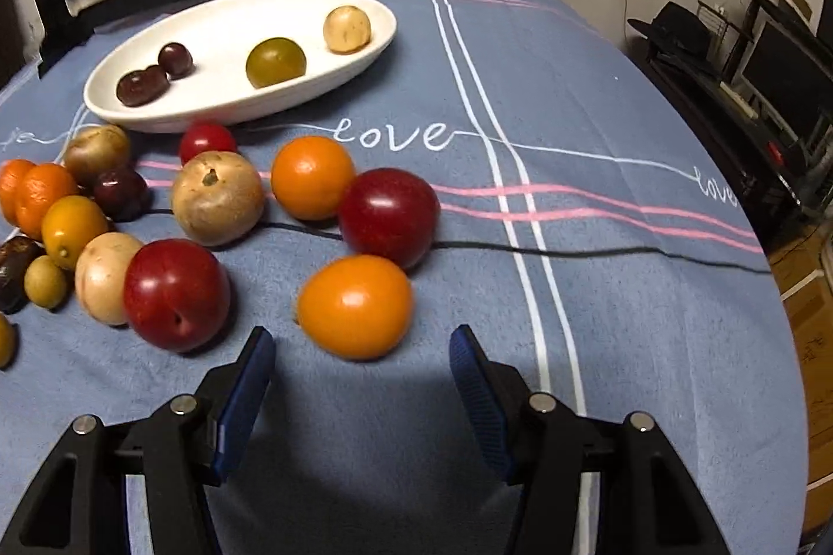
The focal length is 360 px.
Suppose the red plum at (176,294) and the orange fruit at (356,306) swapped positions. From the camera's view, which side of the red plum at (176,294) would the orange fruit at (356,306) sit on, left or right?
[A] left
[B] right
[A] left
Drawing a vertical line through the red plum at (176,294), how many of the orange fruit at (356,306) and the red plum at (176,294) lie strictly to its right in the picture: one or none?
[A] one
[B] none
[A] one
